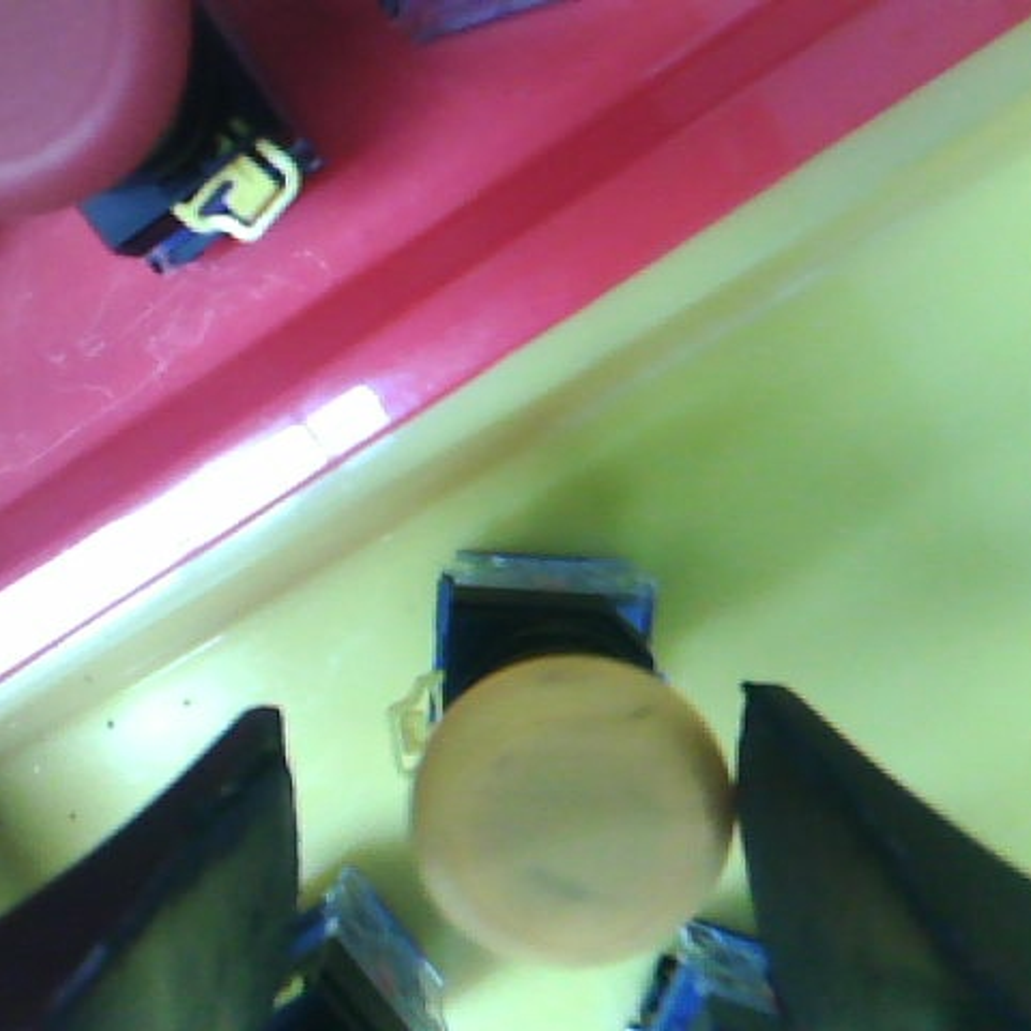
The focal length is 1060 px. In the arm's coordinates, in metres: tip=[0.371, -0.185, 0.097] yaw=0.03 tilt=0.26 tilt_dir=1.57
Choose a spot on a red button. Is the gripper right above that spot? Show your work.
Red button: at (1, 86)
Where the gripper would land: (532, 762)
Gap right in the picture ≈ -0.051 m
Gap up in the picture ≈ 0.074 m
Picture right, in the arm's axes = (cos(yaw), sin(yaw)) = (cos(0.03), sin(0.03)) = (1.000, 0.030)
Picture up, in the arm's axes = (-sin(yaw), cos(yaw)) = (-0.030, 1.000)
Move = gap right × picture right + gap up × picture up = -0.051 × (1.000, 0.030) + 0.074 × (-0.030, 1.000) = (-0.053, 0.072) m
Target = tip + move = (0.371, -0.185) + (-0.053, 0.072) = (0.318, -0.113) m
Distance to move = √((-0.053)² + 0.072²) = 0.089 m
Lined up (within 0.02 m)? 0.089 ≥ 0.02, so no
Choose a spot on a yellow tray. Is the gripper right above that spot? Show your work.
Yellow tray: at (944, 428)
Where the gripper would land: (532, 762)
Gap right in the picture ≈ 0.077 m
Gap up in the picture ≈ 0.034 m
Picture right, in the arm's axes = (cos(yaw), sin(yaw)) = (cos(0.03), sin(0.03)) = (1.000, 0.030)
Picture up, in the arm's axes = (-sin(yaw), cos(yaw)) = (-0.030, 1.000)
Move = gap right × picture right + gap up × picture up = 0.077 × (1.000, 0.030) + 0.034 × (-0.030, 1.000) = (0.076, 0.036) m
Target = tip + move = (0.371, -0.185) + (0.076, 0.036) = (0.447, -0.149) m
Distance to move = √(0.076² + 0.036²) = 0.084 m
Lined up (within 0.02 m)? 0.084 ≥ 0.02, so no
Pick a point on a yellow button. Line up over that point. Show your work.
Yellow button: at (572, 808)
Where the gripper would land: (532, 762)
Gap right in the picture ≈ 0.005 m
Gap up in the picture ≈ -0.006 m
Picture right, in the arm's axes = (cos(yaw), sin(yaw)) = (cos(0.03), sin(0.03)) = (1.000, 0.030)
Picture up, in the arm's axes = (-sin(yaw), cos(yaw)) = (-0.030, 1.000)
Move = gap right × picture right + gap up × picture up = 0.005 × (1.000, 0.030) + (-0.006) × (-0.030, 1.000) = (0.005, -0.006) m
Target = tip + move = (0.371, -0.185) + (0.005, -0.006) = (0.376, -0.191) m
Distance to move = √(0.005² + (-0.006)²) = 0.008 m
Lined up before moving (within 0.02 m)? 0.008 < 0.02, so yes
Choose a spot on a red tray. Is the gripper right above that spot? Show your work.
Red tray: at (256, 385)
Where the gripper would land: (532, 762)
Gap right in the picture ≈ -0.042 m
Gap up in the picture ≈ 0.044 m
Picture right, in the arm's axes = (cos(yaw), sin(yaw)) = (cos(0.03), sin(0.03)) = (1.000, 0.030)
Picture up, in the arm's axes = (-sin(yaw), cos(yaw)) = (-0.030, 1.000)
Move = gap right × picture right + gap up × picture up = -0.042 × (1.000, 0.030) + 0.044 × (-0.030, 1.000) = (-0.043, 0.043) m
Target = tip + move = (0.371, -0.185) + (-0.043, 0.043) = (0.328, -0.142) m
Distance to move = √((-0.043)² + 0.043²) = 0.061 m
Lined up (within 0.02 m)? 0.061 ≥ 0.02, so no
